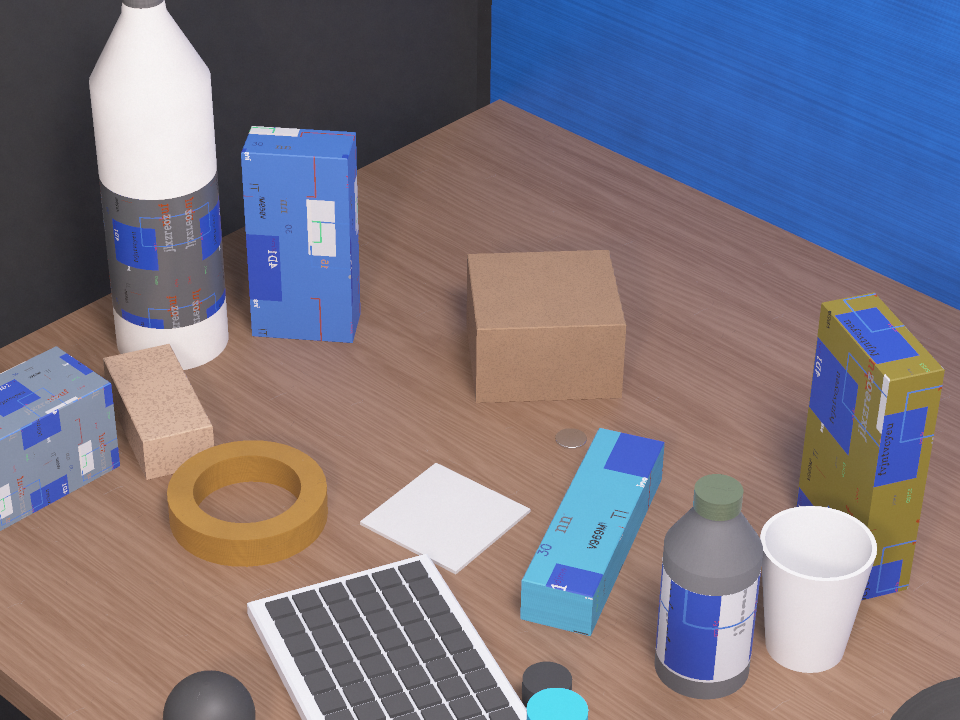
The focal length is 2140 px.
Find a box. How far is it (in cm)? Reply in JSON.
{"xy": [157, 409], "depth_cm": 156.0}
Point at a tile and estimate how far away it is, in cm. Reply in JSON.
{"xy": [445, 517], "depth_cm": 151.5}
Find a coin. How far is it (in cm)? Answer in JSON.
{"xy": [571, 438], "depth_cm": 159.3}
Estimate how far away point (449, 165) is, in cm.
192.4
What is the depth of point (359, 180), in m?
1.901
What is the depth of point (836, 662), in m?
1.398
